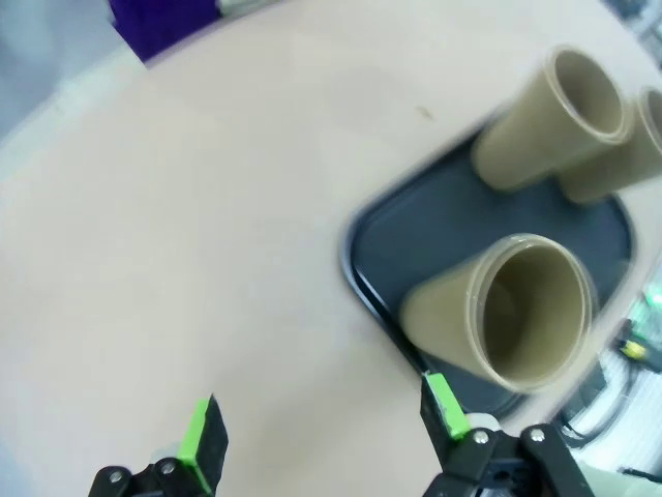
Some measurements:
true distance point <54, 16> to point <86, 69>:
57.7 centimetres
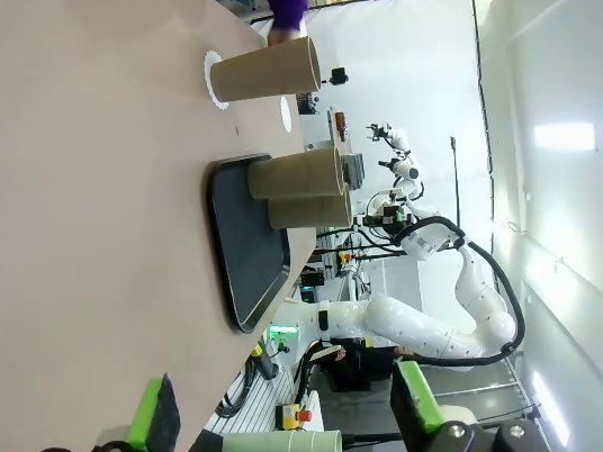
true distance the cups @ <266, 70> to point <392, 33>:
322.2 centimetres
